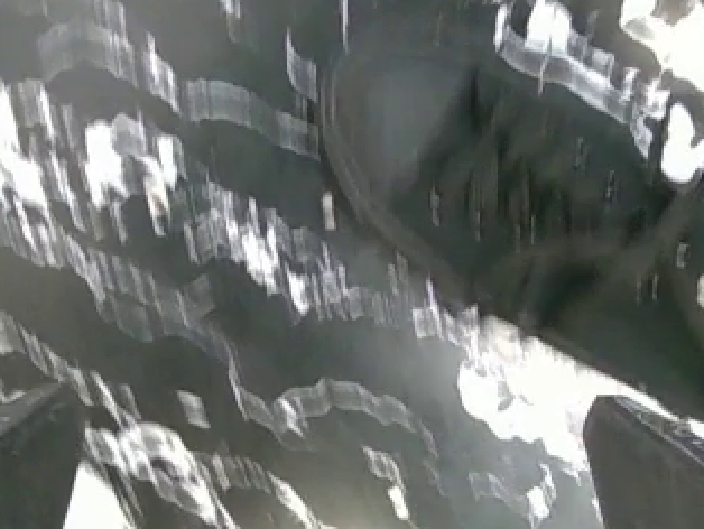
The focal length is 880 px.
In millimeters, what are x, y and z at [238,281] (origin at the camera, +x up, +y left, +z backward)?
(-8, 49, -379)

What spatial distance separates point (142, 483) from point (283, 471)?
62mm

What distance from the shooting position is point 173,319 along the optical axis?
37.9 centimetres

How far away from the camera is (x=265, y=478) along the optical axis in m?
0.370

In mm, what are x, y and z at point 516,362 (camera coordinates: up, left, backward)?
(-41, -69, -367)

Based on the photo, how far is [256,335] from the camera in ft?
1.233

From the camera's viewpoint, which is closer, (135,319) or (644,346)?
(644,346)

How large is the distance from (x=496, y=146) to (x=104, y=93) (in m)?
0.180

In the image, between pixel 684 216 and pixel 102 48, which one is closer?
pixel 684 216

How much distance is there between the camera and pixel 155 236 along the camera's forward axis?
38.3 centimetres

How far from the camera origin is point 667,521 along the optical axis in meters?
0.120

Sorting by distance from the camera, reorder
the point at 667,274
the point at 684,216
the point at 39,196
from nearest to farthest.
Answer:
the point at 667,274 → the point at 684,216 → the point at 39,196

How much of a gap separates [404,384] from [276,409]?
0.056 metres

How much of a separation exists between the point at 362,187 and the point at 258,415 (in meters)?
0.108

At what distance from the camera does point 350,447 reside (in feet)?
1.209

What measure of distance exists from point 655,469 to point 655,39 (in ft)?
0.967

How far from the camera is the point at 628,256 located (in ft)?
0.994

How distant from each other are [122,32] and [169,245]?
0.324 feet

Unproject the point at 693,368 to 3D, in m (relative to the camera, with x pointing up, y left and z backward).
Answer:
(-0.038, -0.123, -0.312)

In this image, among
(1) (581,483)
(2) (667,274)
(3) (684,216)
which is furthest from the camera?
(1) (581,483)

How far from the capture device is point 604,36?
37.8 cm

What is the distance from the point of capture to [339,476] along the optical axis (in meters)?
0.368

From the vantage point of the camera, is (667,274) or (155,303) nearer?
(667,274)
